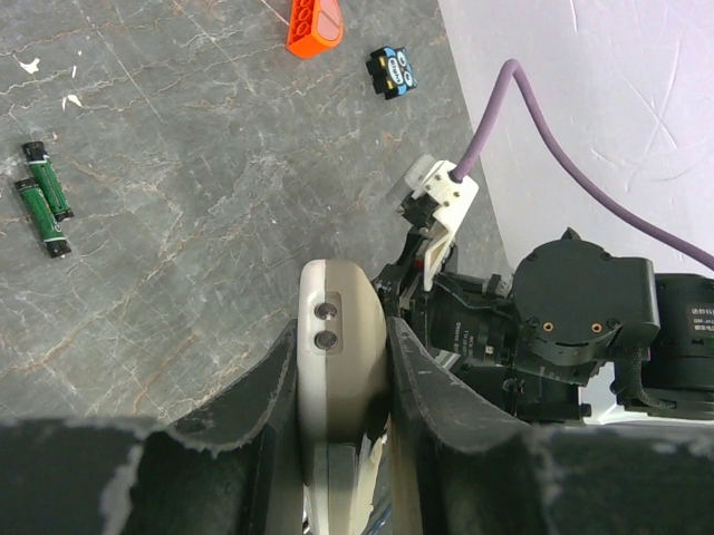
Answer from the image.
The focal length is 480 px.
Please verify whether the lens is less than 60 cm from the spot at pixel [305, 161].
Yes
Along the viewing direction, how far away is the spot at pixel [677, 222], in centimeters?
Approximately 67.1 cm
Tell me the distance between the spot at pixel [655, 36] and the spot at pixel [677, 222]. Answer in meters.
Approximately 0.249 m
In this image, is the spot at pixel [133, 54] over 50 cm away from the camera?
No
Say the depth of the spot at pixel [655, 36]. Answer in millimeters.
Approximately 616 mm
